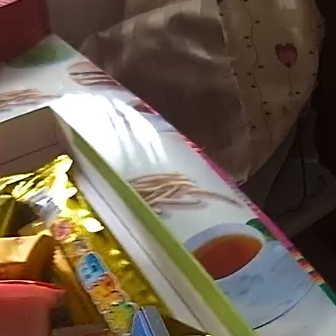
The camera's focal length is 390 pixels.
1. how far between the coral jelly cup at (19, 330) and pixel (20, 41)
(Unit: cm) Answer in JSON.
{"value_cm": 42.9}
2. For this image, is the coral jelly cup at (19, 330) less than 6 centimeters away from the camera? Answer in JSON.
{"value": false}
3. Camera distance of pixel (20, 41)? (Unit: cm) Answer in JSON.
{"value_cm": 47.2}
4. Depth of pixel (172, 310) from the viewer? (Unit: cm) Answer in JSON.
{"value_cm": 18.3}
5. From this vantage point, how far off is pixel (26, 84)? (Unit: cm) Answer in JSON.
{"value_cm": 38.9}
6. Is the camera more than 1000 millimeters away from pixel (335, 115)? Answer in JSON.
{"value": false}
